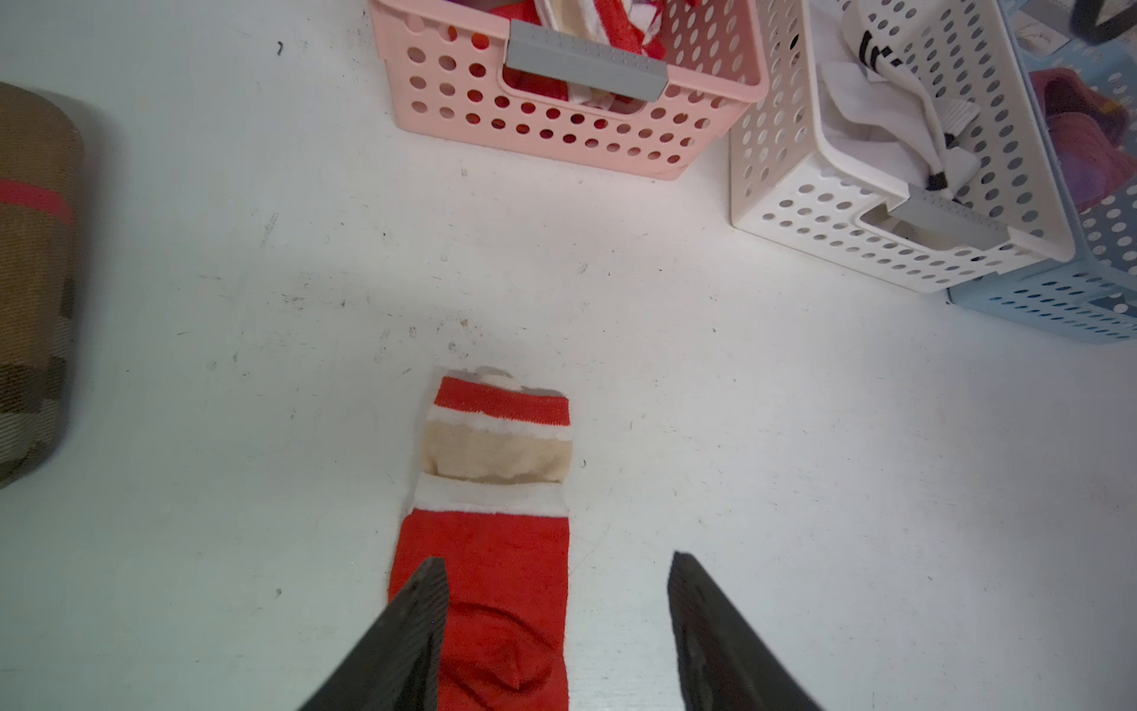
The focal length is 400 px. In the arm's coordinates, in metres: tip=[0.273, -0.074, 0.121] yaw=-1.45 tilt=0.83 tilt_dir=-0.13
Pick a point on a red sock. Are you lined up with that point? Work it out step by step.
Red sock: pixel (491, 541)
Going straight down, the gripper lands at: (503, 536)
Error right in the picture ≈ -0.006 m
Error up in the picture ≈ -0.001 m
Picture right, in the arm's axes = (cos(yaw), sin(yaw)) = (cos(-1.45), sin(-1.45)) = (0.121, -0.993)
Picture up, in the arm's axes = (-sin(yaw), cos(yaw)) = (0.993, 0.121)
Move = error right × picture right + error up × picture up = -0.006 × (0.121, -0.993) + (-0.001) × (0.993, 0.121) = (-0.002, 0.006) m
New position = tip + move = (0.273, -0.074) + (-0.002, 0.006) = (0.271, -0.068) m
Length of the move = √((-0.002)² + 0.006²) = 0.006 m
Lined up (within 0.02 m)? 0.006 < 0.02, so yes
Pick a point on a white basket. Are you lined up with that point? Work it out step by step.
White basket: pixel (800, 234)
Going straight down, the gripper lands at: (503, 536)
Error right in the picture ≈ 0.202 m
Error up in the picture ≈ 0.183 m
Picture right, in the arm's axes = (cos(yaw), sin(yaw)) = (cos(-1.45), sin(-1.45)) = (0.121, -0.993)
Picture up, in the arm's axes = (-sin(yaw), cos(yaw)) = (0.993, 0.121)
Move = error right × picture right + error up × picture up = 0.202 × (0.121, -0.993) + 0.183 × (0.993, 0.121) = (0.206, -0.178) m
New position = tip + move = (0.273, -0.074) + (0.206, -0.178) = (0.479, -0.252) m
Length of the move = √(0.206² + (-0.178)²) = 0.272 m
Lined up (within 0.02 m)? 0.272 ≥ 0.02, so no
